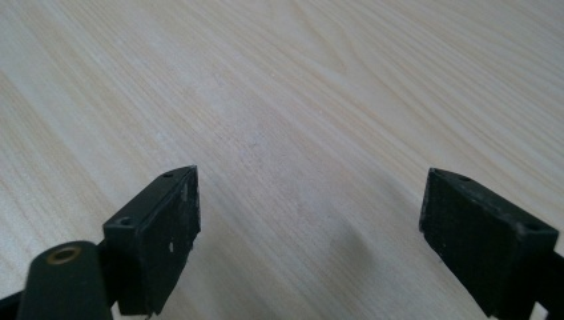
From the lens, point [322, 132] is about 137 millimeters away.
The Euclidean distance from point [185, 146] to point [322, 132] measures 62 millimeters.
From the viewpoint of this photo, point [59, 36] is 136 millimeters away.
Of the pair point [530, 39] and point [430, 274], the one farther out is point [530, 39].
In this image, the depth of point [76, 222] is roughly 104 millimeters.
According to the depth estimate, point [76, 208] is 106 millimeters from the camera.
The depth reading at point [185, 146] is 123 millimeters.
